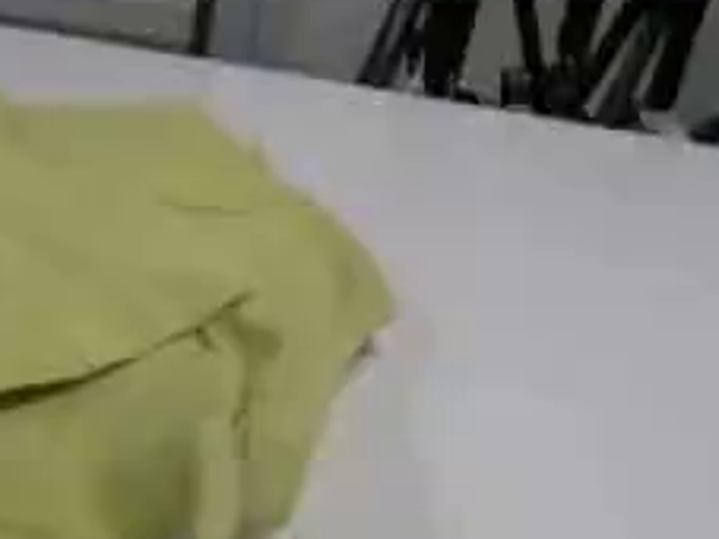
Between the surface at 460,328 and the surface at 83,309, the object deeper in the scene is the surface at 460,328.
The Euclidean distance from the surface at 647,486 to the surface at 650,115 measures 106.1cm.
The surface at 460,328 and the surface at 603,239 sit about 14.4cm from each other.
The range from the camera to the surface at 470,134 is 64.3cm.
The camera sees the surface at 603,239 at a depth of 52.5cm.
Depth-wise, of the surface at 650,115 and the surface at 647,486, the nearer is the surface at 647,486.
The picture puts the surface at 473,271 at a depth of 46.4cm.
